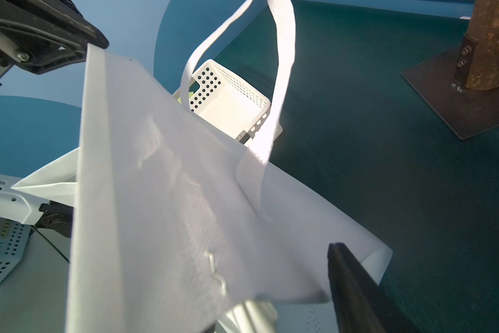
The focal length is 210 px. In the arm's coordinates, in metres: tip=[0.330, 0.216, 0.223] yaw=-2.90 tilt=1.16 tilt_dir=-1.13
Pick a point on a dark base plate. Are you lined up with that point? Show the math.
Dark base plate: pixel (472, 111)
Where the gripper would land if lowered vertically: (348, 292)
Offset right in the picture ≈ 0.206 m
Offset up in the picture ≈ 0.186 m
Picture right, in the arm's axes = (cos(yaw), sin(yaw)) = (cos(-2.90), sin(-2.90)) = (-0.971, -0.239)
Picture up, in the arm's axes = (-sin(yaw), cos(yaw)) = (0.239, -0.971)
Move = offset right × picture right + offset up × picture up = 0.206 × (-0.971, -0.239) + 0.186 × (0.239, -0.971) = (-0.156, -0.230) m
New position = tip + move = (0.330, 0.216) + (-0.156, -0.230) = (0.174, -0.014) m
Distance to move = √((-0.156)² + (-0.230)²) = 0.278 m
Lined up (within 0.02 m)? 0.278 ≥ 0.02, so no
